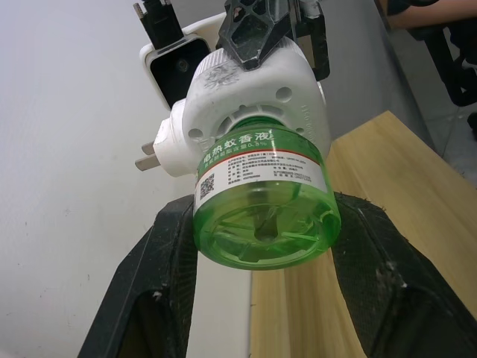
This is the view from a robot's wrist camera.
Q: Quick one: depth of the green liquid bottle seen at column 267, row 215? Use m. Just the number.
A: 0.078
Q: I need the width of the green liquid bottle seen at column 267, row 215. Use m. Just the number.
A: 0.038
